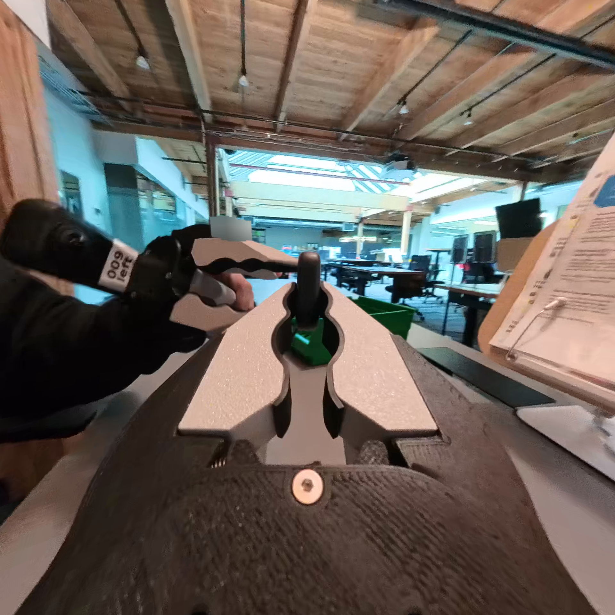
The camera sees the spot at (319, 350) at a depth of 0.51 m.
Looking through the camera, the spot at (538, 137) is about 4.94 m away.
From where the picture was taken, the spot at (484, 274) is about 4.01 m away.
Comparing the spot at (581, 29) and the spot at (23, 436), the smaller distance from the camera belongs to the spot at (23, 436).
